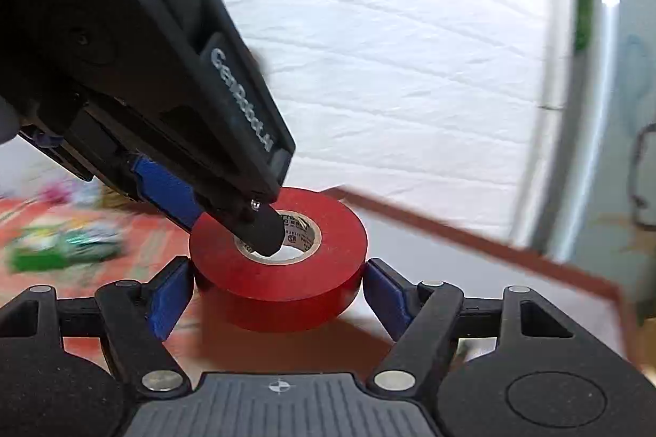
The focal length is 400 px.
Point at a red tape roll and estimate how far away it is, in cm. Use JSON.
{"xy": [278, 293], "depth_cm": 10.9}
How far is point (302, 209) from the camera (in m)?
0.138
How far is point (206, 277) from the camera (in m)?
0.114
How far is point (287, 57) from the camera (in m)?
0.499
